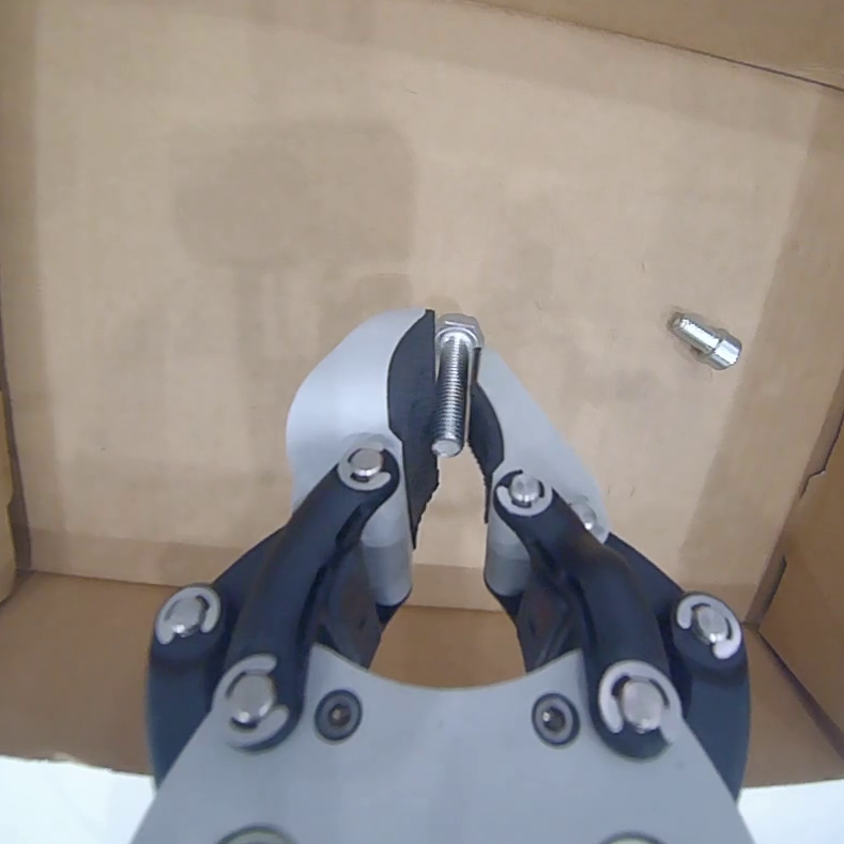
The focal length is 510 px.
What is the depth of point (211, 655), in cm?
6.8
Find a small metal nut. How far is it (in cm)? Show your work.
Position in the image: (705, 341)
Endpoints: (668, 319), (737, 360)
Apparent span = sqrt((737 - 668)^2 + (360 - 319)^2) = 80 px
Physical span: about 2.6 cm
Depth = focal length * physical span / apparent span = 510 * 2.6 / 80 = 16.6 cm
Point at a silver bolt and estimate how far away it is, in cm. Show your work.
Position in the image: (453, 409)
Endpoints: (454, 455), (460, 313)
Apparent span = sqrt((460 - 454)^2 + (455 - 313)^2) = 142 px
Physical span: about 3.6 cm
Depth = focal length * physical span / apparent span = 510 * 3.6 / 142 = 12.9 cm
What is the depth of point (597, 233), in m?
0.162
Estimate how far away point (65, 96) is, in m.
0.138
